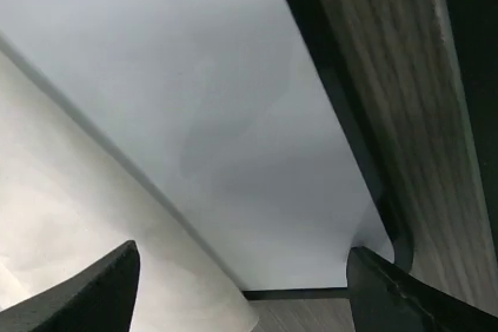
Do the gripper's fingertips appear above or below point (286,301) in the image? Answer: Above.
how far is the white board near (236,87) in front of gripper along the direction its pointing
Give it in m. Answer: 0.013
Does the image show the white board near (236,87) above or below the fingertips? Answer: Above.
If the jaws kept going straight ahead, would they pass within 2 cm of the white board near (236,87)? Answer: No.
